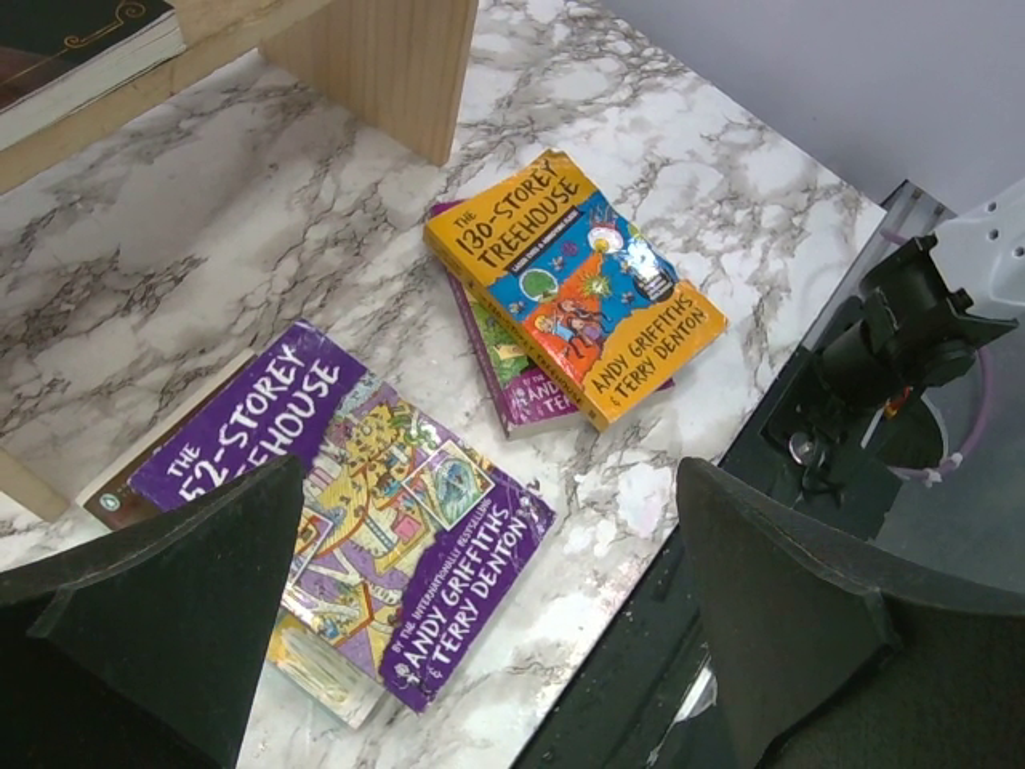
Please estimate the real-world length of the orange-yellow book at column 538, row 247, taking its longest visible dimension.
approximately 7.7 in
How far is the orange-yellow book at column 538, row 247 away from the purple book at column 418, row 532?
approximately 9.1 in
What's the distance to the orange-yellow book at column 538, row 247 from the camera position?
approximately 18.3 in
